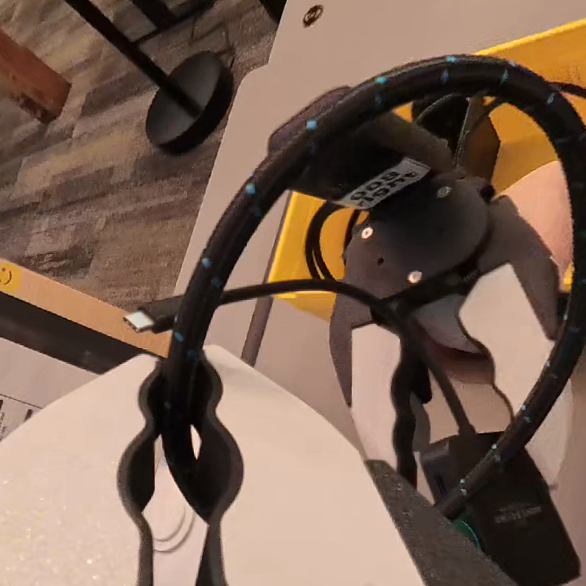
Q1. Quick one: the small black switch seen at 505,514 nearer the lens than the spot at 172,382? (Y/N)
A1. N

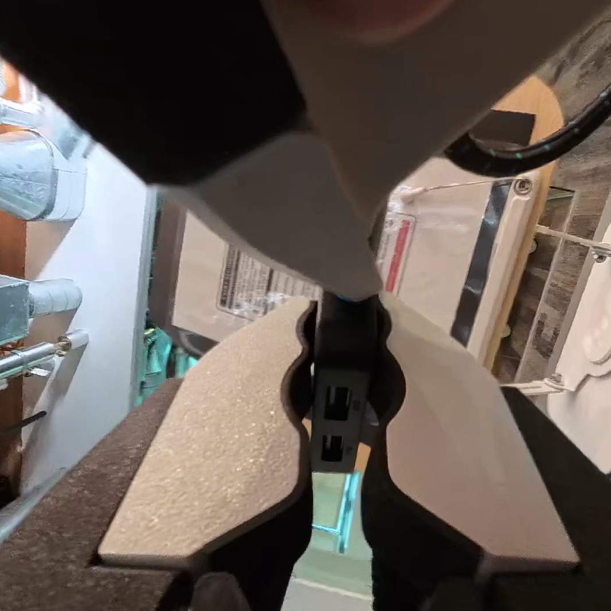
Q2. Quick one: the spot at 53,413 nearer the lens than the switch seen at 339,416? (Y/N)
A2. N

